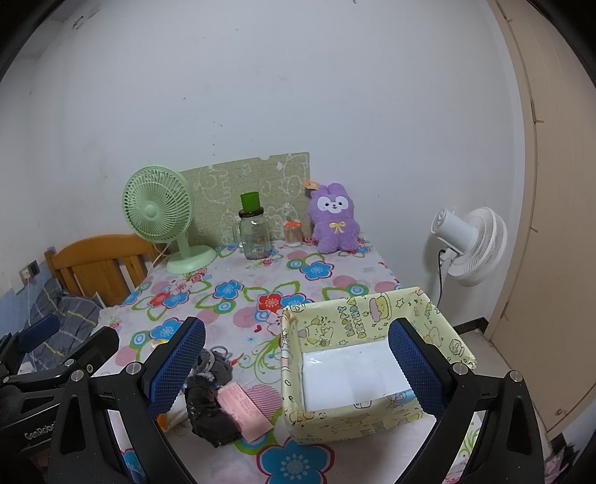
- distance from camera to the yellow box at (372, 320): 11.8 inches
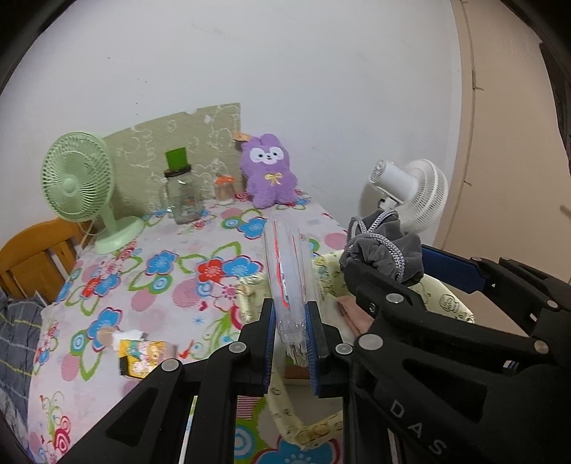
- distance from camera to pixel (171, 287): 13.3 inches
